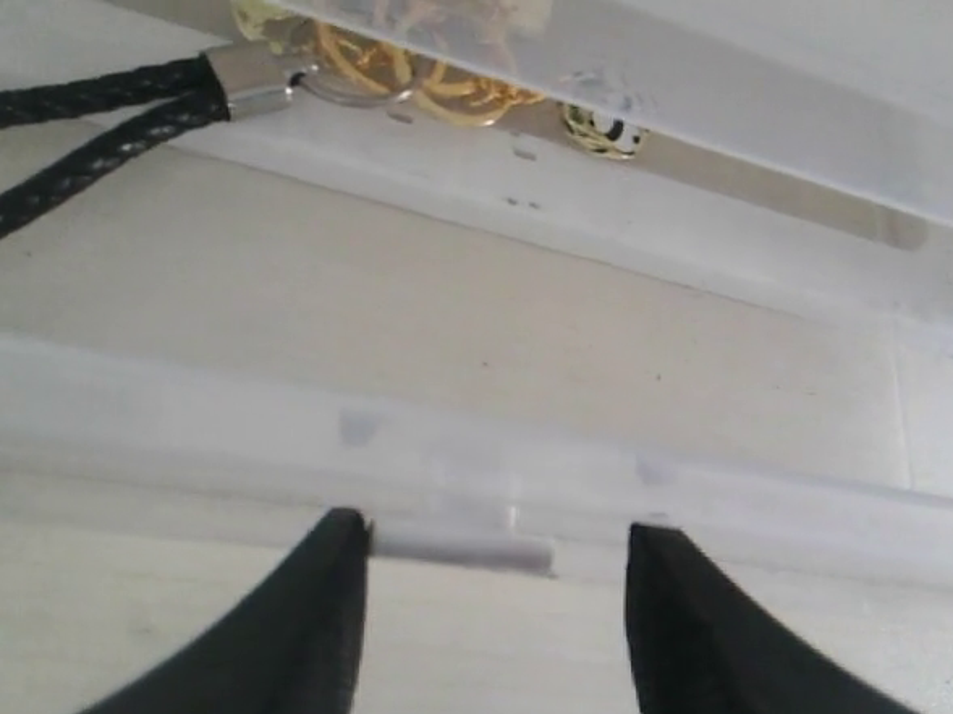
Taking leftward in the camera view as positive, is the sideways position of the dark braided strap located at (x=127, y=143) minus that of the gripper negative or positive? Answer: positive
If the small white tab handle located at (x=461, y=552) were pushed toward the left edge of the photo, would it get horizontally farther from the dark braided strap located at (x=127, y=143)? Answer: no
